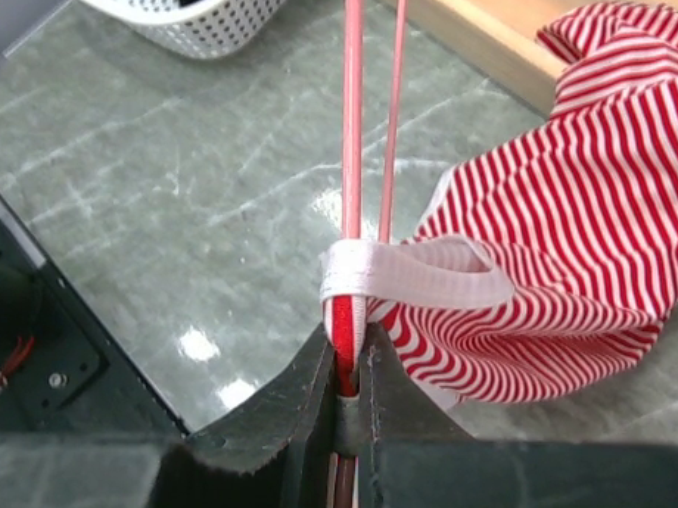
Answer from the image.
(1) Is point 451,21 nearer the camera than point 165,89 is? (Y/N)
Solution: Y
(2) When you look at this picture and think about how far things are from the camera, which would you say is nearer, point 288,320 or point 92,196?
Solution: Point 288,320
(3) depth of point 43,28
Solution: 620mm
(4) depth check: point 298,410 vs point 238,317, which is farther
Solution: Point 238,317
